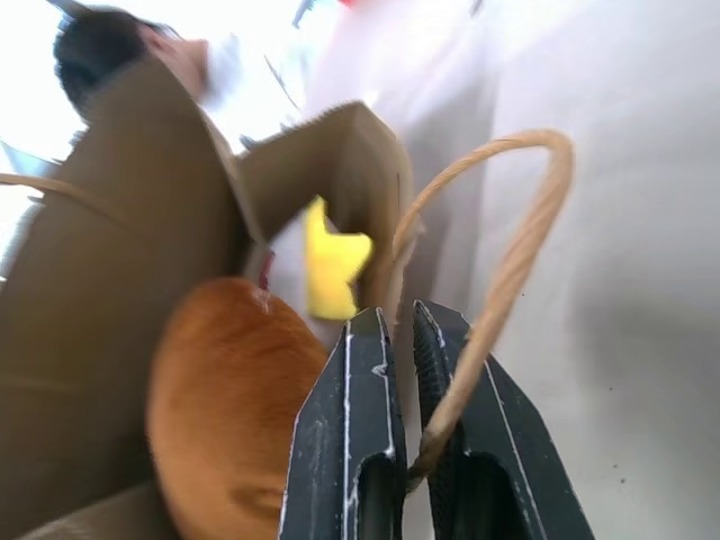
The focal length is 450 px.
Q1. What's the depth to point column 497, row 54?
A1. around 19.4 cm

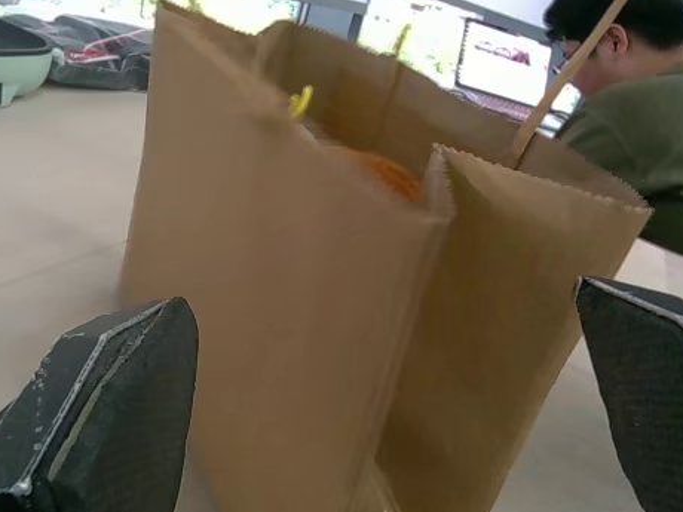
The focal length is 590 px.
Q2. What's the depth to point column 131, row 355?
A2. around 7.1 cm

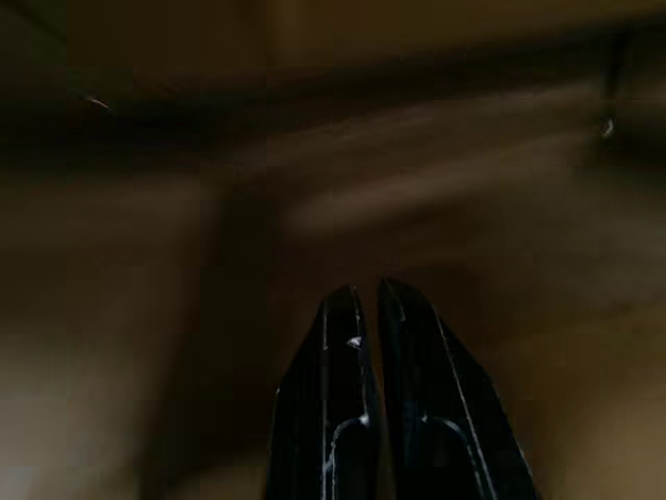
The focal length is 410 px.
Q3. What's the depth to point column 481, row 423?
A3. around 5.6 cm

